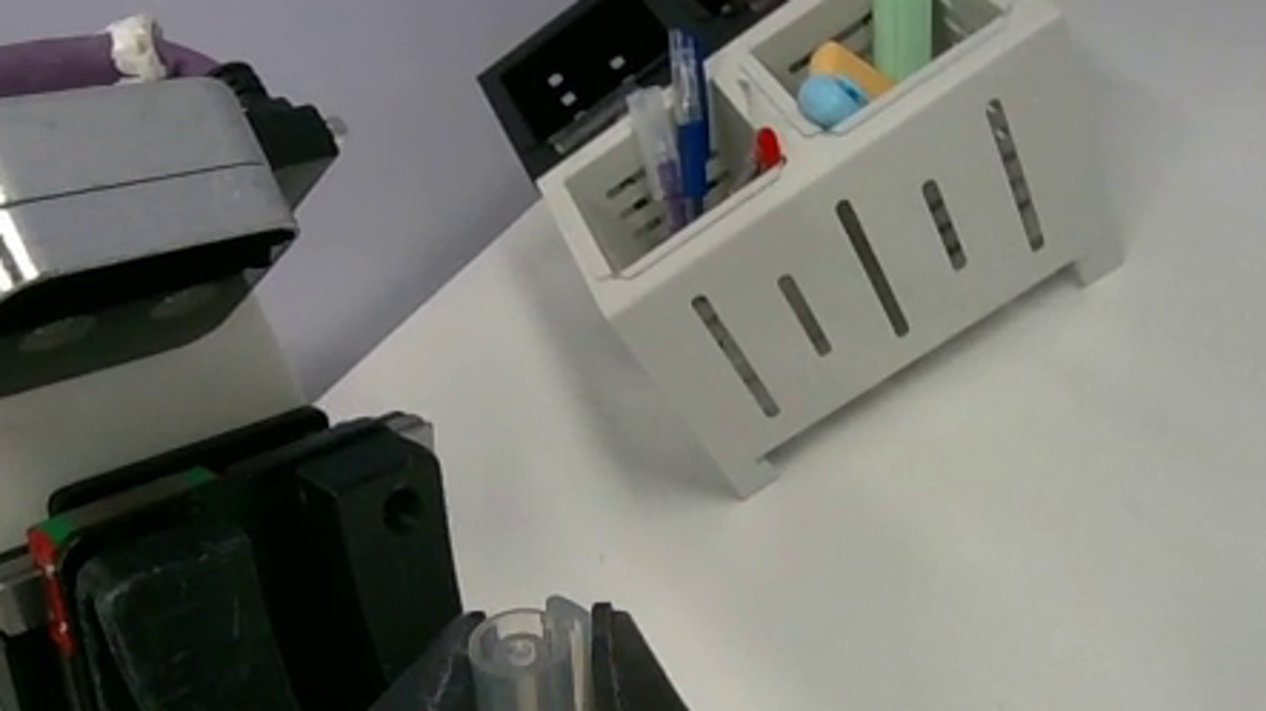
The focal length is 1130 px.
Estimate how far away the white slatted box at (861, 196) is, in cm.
39.6
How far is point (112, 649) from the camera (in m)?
0.156
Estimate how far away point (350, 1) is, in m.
0.624
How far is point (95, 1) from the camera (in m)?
0.571
